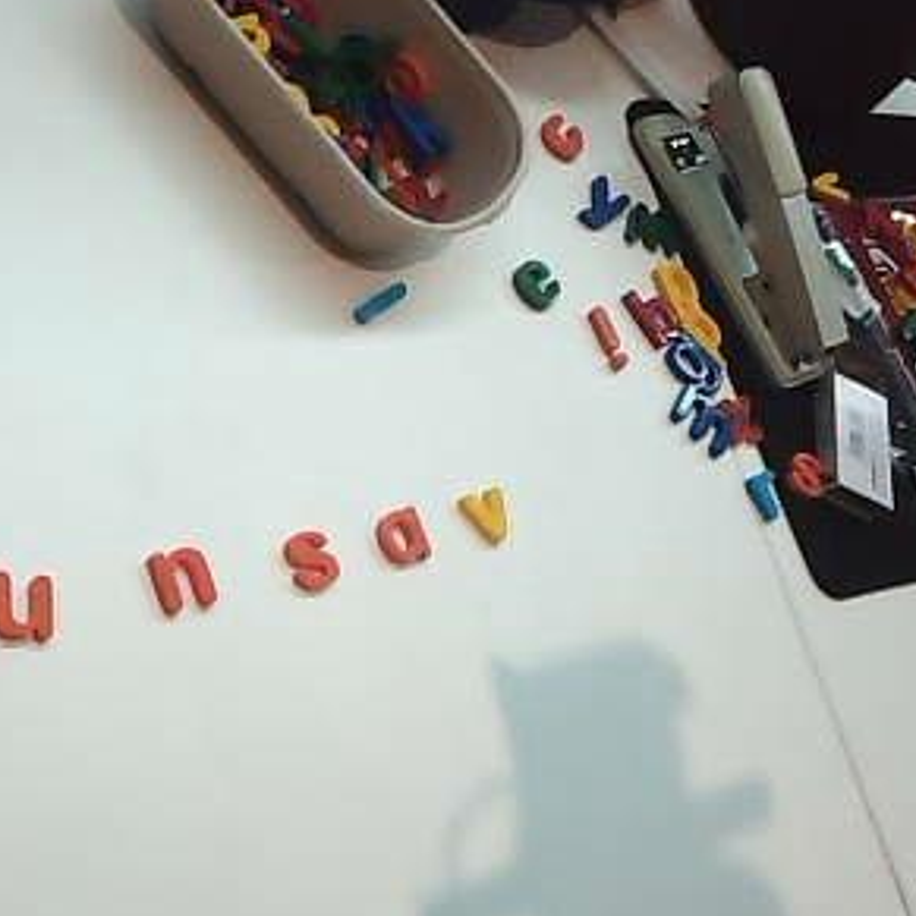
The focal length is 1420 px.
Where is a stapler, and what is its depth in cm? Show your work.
Position in the image: (738, 199)
Opposite edges: (712, 140), (795, 385)
Size in pixels = sqrt((795 - 712)**2 + (385 - 140)**2) = 259 px
True size ~ 13.4 cm
Depth = focal length * true size / size in pixels = 1420 * 13.4 / 259 = 73.5 cm
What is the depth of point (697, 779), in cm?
61.6
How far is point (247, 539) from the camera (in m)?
0.551
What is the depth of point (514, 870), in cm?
55.4
